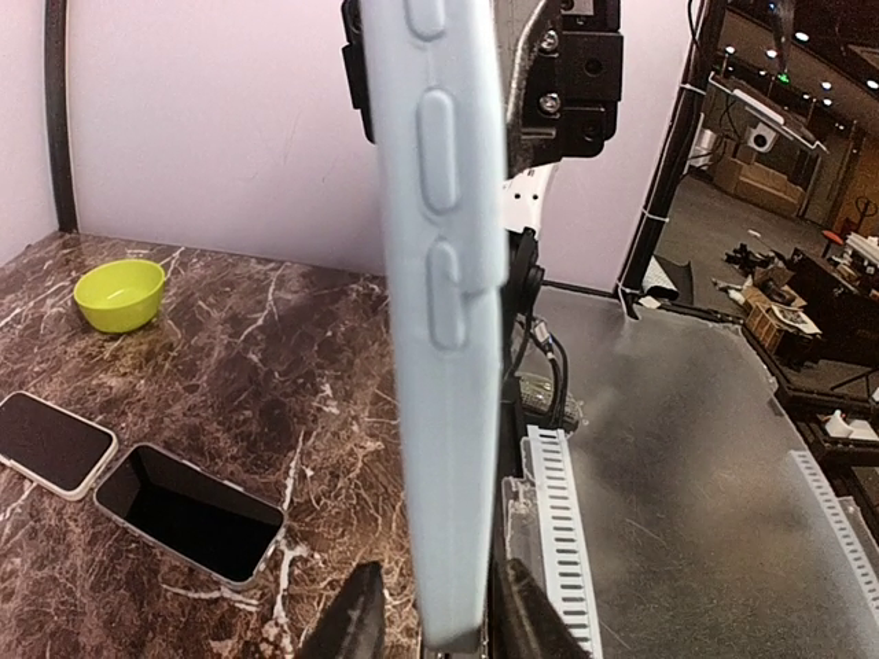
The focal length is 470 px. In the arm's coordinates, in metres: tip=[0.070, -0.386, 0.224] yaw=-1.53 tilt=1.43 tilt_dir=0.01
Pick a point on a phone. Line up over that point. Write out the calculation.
Phone: pixel (197, 515)
Where the gripper would land: below the image
Error right in the image ~ -0.141 m
Error up in the image ~ 0.131 m
Image right, in the arm's axes = (cos(yaw), sin(yaw)) = (cos(-1.53), sin(-1.53)) = (0.041, -0.999)
Image up, in the arm's axes = (-sin(yaw), cos(yaw)) = (0.999, 0.041)
Move = error right * image right + error up * image up = -0.141 * (0.041, -0.999) + 0.131 * (0.999, 0.041) = (0.125, 0.146) m
New position = tip + move = (0.070, -0.386) + (0.125, 0.146) = (0.195, -0.240) m
Distance to move = sqrt(0.125**2 + 0.146**2) = 0.192 m
Lined up before moving (within 0.02 m)? 0.192 >= 0.02, so no
